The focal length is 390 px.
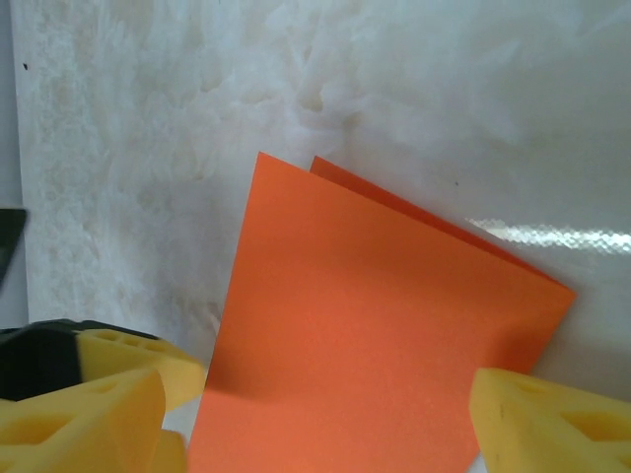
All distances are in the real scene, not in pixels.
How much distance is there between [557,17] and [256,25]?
0.115 metres

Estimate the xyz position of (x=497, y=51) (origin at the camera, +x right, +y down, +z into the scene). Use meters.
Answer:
(0.046, -0.048, 0.097)

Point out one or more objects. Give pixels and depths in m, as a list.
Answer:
- sheet (375, 335): 0.115 m

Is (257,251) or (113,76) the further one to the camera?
(113,76)

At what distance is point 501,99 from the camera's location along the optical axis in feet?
0.319

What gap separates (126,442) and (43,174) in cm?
44.5

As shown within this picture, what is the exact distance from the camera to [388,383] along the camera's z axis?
114 mm

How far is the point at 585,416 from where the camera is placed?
6.9cm

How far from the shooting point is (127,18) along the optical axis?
0.247m

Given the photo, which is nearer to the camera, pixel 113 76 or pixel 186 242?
pixel 186 242

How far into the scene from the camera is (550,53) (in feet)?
0.293

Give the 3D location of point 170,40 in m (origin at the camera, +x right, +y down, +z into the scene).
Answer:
(-0.080, -0.110, 0.211)

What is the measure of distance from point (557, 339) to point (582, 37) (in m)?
0.069

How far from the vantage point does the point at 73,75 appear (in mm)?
330

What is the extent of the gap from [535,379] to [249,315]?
0.288 ft

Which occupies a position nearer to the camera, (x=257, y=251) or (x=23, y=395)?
(x=257, y=251)

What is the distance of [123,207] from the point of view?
10.61 inches

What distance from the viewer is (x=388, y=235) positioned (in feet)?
0.361
